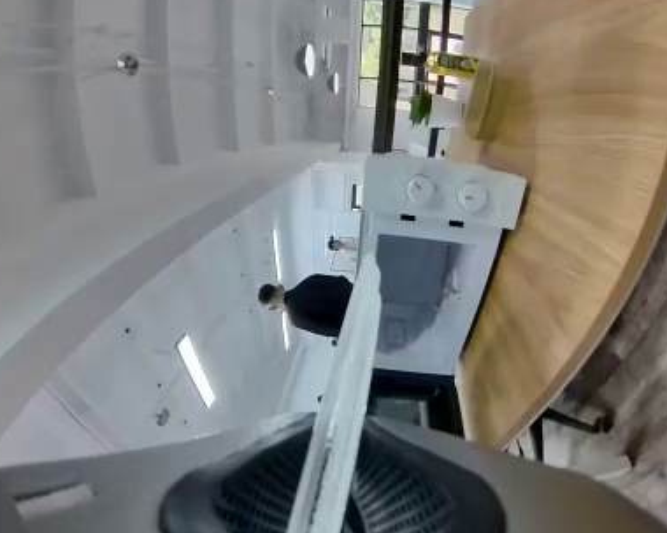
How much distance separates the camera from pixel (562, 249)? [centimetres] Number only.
25.3

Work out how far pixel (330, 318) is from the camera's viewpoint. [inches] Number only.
58.9

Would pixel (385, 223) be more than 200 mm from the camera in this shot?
yes

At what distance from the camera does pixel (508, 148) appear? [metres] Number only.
0.401

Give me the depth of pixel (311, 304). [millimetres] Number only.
1527

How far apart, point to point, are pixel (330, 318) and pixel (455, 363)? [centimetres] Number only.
103.3

